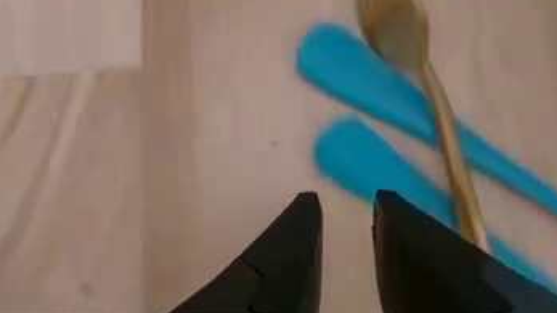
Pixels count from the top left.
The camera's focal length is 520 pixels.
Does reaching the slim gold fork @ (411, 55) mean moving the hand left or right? right
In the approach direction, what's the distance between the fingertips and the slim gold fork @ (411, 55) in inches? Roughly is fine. 2
